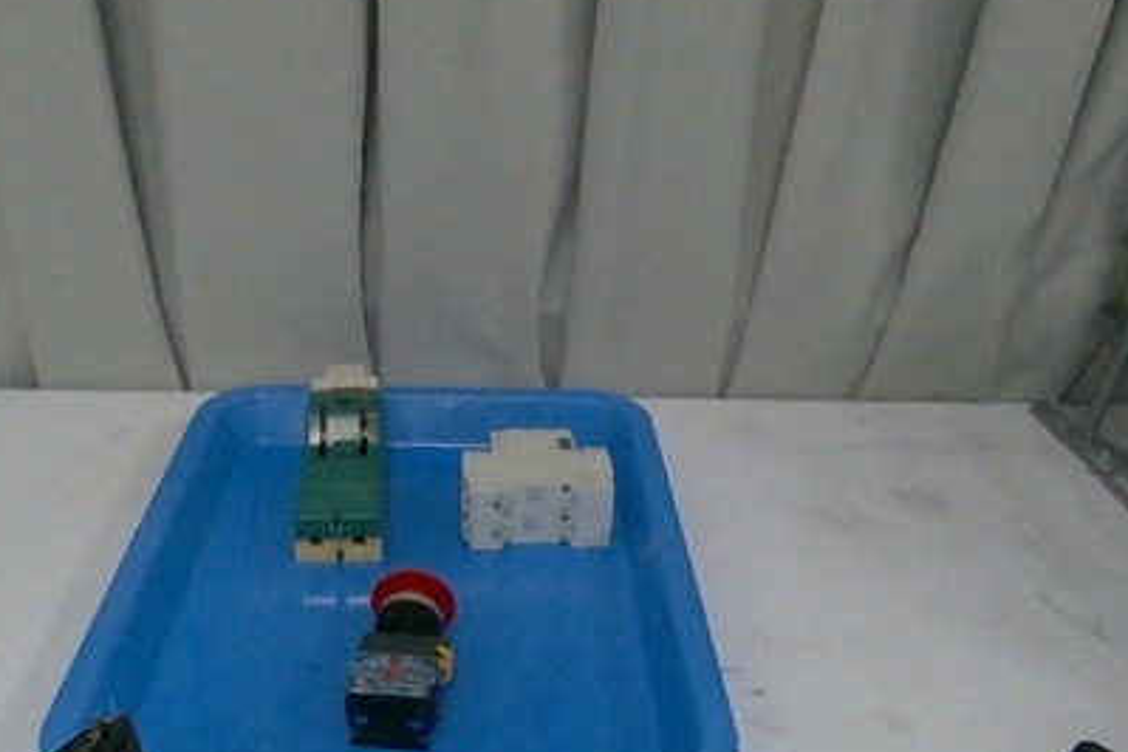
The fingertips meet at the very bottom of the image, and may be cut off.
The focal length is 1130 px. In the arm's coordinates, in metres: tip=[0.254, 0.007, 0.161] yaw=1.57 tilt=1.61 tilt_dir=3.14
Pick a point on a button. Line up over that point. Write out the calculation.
Button: pixel (400, 665)
Where the gripper would land: below the picture
Gap right in the picture: about -0.035 m
Gap up in the picture: about 0.300 m
Picture right, in the arm's axes = (cos(yaw), sin(yaw)) = (cos(1.57), sin(1.57)) = (0.001, 1.000)
Picture up, in the arm's axes = (-sin(yaw), cos(yaw)) = (-1.000, 0.001)
Move = gap right * picture right + gap up * picture up = -0.035 * (0.001, 1.000) + 0.300 * (-1.000, 0.001) = (-0.300, -0.035) m
Goal = tip + move = (0.254, 0.007) + (-0.300, -0.035) = (-0.046, -0.028) m
Distance to move = sqrt((-0.300)^2 + (-0.035)^2) = 0.302 m
Lined up already (within 0.02 m)? 0.302 >= 0.02, so no
